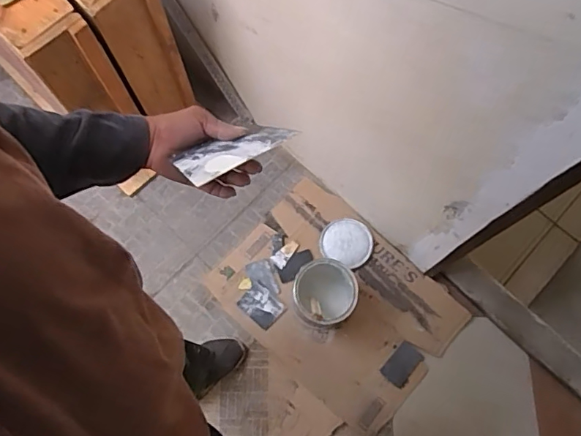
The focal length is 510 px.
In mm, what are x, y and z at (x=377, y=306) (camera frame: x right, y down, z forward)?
(268, 272, 1561)

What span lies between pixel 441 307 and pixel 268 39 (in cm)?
94.7

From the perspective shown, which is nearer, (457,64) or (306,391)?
(457,64)

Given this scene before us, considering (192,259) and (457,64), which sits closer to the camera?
(457,64)

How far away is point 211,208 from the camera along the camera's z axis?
5.411ft

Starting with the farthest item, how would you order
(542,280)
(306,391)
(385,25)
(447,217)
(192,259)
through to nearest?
(542,280)
(192,259)
(306,391)
(447,217)
(385,25)

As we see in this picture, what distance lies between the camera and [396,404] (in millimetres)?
1472

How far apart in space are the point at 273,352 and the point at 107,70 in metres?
0.88

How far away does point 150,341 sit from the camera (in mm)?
411

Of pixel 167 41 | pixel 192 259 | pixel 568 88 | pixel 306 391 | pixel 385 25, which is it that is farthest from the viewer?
pixel 192 259

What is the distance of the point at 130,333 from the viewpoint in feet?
1.25

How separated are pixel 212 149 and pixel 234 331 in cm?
100.7

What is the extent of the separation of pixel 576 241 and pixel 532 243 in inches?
7.89

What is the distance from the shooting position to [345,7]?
881mm

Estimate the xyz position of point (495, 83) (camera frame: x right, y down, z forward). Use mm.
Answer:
(303, -199, 749)

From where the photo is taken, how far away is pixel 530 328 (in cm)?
154.3

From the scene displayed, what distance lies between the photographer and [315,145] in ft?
4.77

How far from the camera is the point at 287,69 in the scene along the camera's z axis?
1.23m

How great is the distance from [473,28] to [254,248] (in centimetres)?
103.7

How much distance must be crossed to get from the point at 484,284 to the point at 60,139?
4.538ft

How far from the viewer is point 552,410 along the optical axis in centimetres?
149.1

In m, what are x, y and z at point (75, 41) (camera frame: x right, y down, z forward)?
(-0.446, -0.367, 1.049)

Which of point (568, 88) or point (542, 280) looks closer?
point (568, 88)
